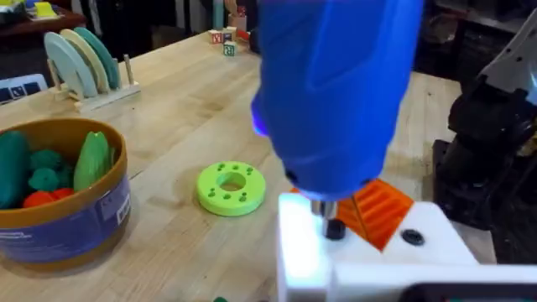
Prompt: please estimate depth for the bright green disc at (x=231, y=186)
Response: The estimated depth of the bright green disc at (x=231, y=186) from the camera is 41 cm.

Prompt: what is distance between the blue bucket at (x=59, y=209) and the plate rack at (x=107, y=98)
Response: distance from the blue bucket at (x=59, y=209) to the plate rack at (x=107, y=98) is roughly 37 cm

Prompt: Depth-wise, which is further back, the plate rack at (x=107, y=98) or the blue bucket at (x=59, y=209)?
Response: Out of the plate rack at (x=107, y=98) and the blue bucket at (x=59, y=209), the one further from the camera is the plate rack.

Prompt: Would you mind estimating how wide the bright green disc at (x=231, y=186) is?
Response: The bright green disc at (x=231, y=186) is approximately 8 cm in width.

